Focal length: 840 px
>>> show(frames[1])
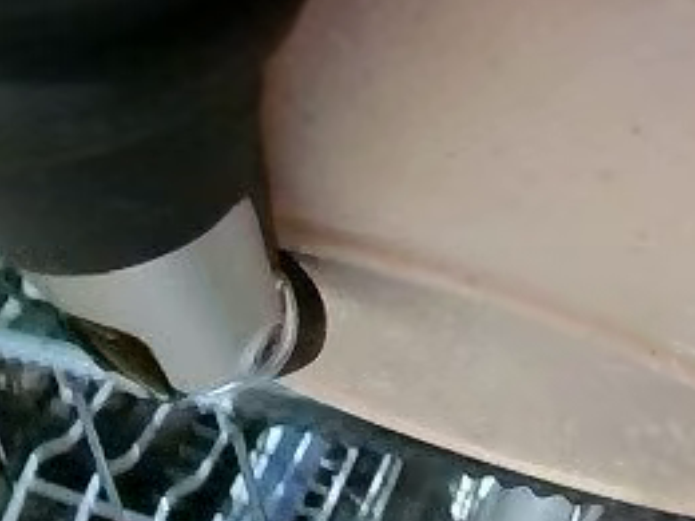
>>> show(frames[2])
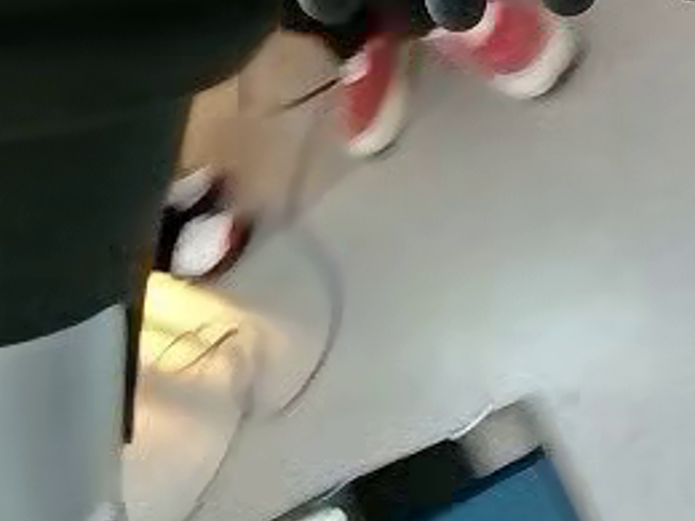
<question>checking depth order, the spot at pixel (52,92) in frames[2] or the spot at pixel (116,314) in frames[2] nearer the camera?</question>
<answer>The spot at pixel (52,92) in frames[2].</answer>
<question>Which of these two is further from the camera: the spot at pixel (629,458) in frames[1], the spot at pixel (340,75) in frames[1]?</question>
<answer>The spot at pixel (629,458) in frames[1].</answer>
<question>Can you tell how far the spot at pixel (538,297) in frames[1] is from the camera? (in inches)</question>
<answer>4.8 inches.</answer>
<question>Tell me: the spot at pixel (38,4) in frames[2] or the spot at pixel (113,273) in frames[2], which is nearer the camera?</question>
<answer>The spot at pixel (38,4) in frames[2].</answer>
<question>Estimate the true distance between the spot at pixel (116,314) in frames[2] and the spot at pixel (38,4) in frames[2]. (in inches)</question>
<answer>3.4 inches.</answer>
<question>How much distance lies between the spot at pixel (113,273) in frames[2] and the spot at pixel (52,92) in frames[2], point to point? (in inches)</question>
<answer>2.6 inches.</answer>
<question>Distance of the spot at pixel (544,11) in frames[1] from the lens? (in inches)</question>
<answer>3.7 inches.</answer>
